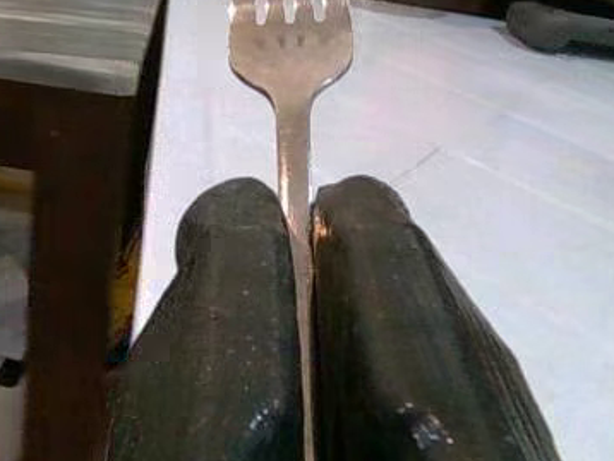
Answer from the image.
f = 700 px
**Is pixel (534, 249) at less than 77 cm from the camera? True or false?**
true

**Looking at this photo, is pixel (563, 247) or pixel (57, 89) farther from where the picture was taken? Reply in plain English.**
Given pixel (563, 247) and pixel (57, 89), the farther one from the lens is pixel (57, 89).

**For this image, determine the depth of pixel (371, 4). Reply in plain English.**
Pixel (371, 4) has a depth from the camera of 71 cm.

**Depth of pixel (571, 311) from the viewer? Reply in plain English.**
The depth of pixel (571, 311) is 29 cm.

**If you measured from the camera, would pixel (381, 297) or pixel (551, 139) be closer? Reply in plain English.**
Looking at pixel (381, 297) and pixel (551, 139), what sits nearer the lens is pixel (381, 297).

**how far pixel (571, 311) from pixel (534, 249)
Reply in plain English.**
Between pixel (571, 311) and pixel (534, 249), the distance is 4 cm.

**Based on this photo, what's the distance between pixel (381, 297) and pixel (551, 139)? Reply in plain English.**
The segment joining pixel (381, 297) and pixel (551, 139) has a length of 42 cm.

